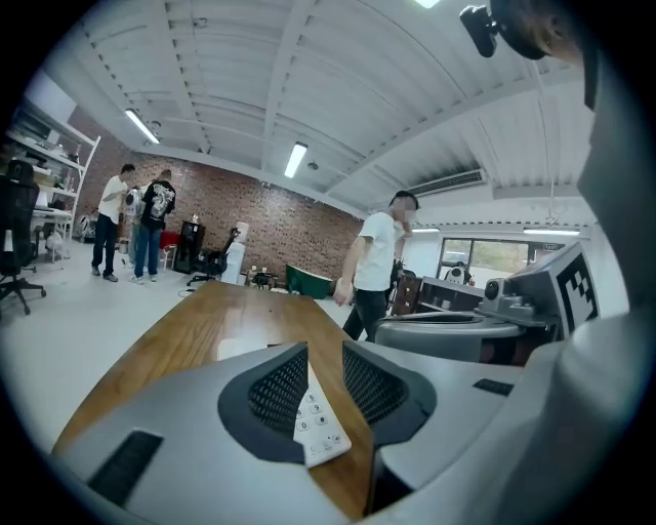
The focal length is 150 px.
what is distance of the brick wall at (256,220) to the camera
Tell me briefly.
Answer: 3.27 metres or so.
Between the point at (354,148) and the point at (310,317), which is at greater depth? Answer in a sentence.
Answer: The farther one is the point at (354,148).
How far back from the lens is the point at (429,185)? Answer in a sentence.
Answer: It's 2.17 metres away.
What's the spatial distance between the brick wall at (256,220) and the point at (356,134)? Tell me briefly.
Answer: 2.63 metres
